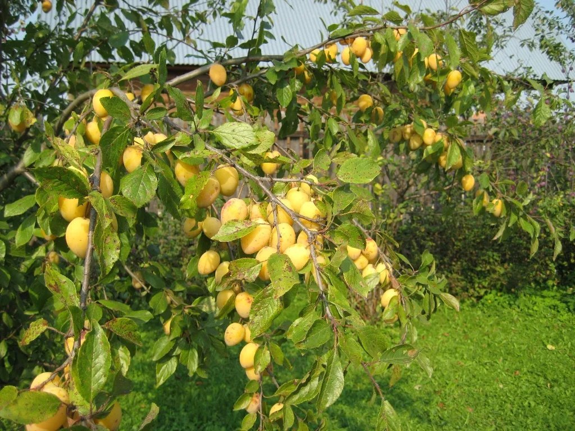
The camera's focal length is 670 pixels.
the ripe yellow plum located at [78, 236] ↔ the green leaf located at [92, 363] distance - 16.8 cm
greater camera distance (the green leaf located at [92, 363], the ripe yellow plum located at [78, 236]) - the ripe yellow plum
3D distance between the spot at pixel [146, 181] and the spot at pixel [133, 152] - 6.7 cm
